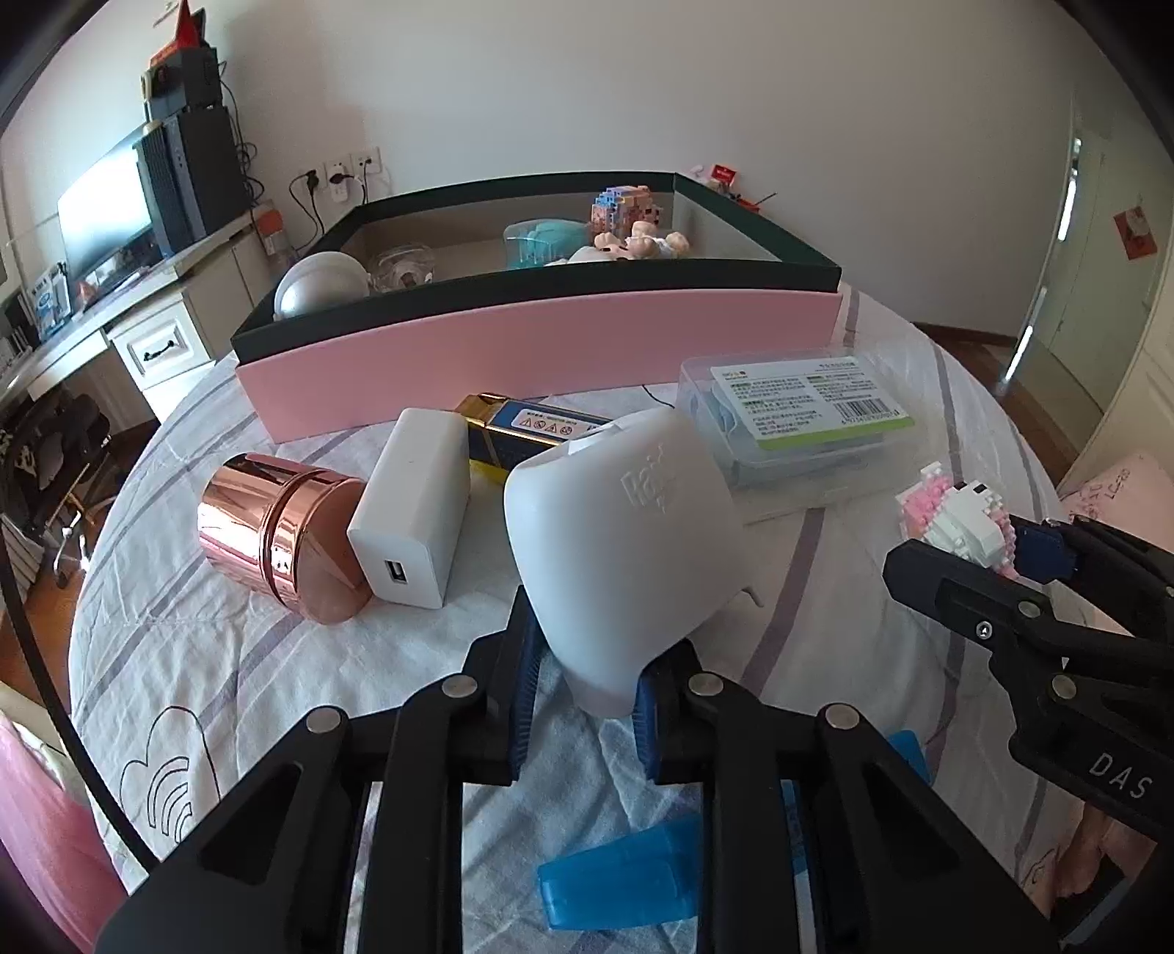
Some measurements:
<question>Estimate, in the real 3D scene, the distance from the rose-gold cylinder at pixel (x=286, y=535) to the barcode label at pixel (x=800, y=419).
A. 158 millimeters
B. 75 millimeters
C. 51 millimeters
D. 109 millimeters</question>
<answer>A. 158 millimeters</answer>
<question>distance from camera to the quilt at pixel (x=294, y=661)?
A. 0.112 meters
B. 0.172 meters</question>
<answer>A. 0.112 meters</answer>
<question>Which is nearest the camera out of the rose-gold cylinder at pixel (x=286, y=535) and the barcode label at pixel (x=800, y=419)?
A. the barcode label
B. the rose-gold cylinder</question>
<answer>B. the rose-gold cylinder</answer>
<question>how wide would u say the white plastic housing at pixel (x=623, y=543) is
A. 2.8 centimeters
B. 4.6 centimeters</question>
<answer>B. 4.6 centimeters</answer>
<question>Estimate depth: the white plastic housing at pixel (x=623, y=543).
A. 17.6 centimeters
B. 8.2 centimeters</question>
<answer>B. 8.2 centimeters</answer>
